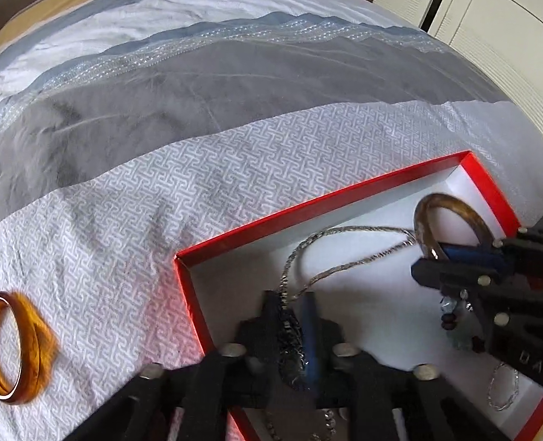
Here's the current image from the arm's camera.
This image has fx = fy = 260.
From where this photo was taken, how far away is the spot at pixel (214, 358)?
74 mm
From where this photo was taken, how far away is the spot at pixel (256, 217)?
149 mm
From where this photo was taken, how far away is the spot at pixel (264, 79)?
214 mm
